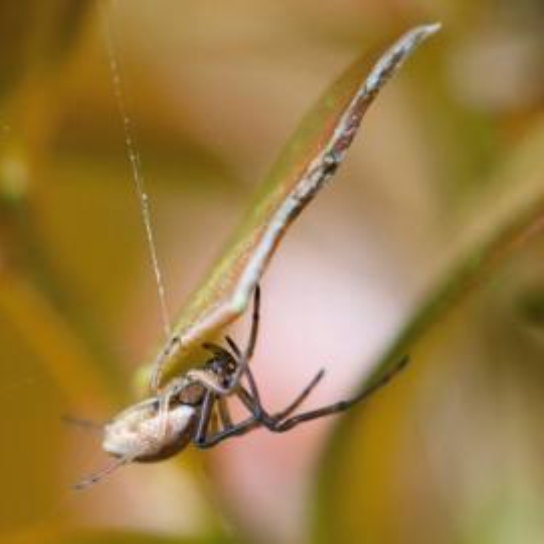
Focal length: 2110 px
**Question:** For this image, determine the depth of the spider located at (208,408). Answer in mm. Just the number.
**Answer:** 133

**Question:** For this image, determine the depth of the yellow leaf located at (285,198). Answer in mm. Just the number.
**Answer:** 98

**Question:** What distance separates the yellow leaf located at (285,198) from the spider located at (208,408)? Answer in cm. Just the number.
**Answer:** 3.6

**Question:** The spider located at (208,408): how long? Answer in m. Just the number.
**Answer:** 0.022

